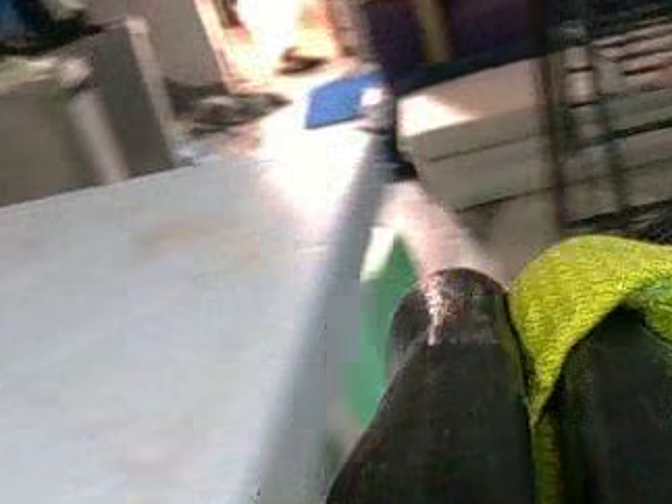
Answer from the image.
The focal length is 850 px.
### What's the straight distance from the lime-green garment at (648, 313) over to the surface at (171, 315)?
[A] 32.6 centimeters [B] 15.7 centimeters
[A]

### which is nearer, the surface at (171, 315) or the surface at (458, 286)
[A] the surface at (458, 286) [B] the surface at (171, 315)
[A]

### Tell me by how much the surface at (102, 502) is farther from the camera than the lime-green garment at (648, 313).
[A] 2.8 centimeters [B] 5.4 centimeters [C] 20.1 centimeters [D] 10.4 centimeters
[C]

### What's the camera depth reading for the surface at (138, 263)?
[A] 28.5 centimeters [B] 72.1 centimeters [C] 17.9 centimeters [D] 45.3 centimeters
[D]

### How far from the camera would you say the surface at (173, 242) is?
[A] 68.6 centimeters [B] 46.3 centimeters
[B]

### What depth would a depth sensor at the camera report for the surface at (498, 357)?
[A] 7.1 centimeters [B] 14.6 centimeters
[A]

### Does the surface at (562, 290) sit beyond the 6 centimeters mark from the camera?
[A] Yes [B] No
[A]

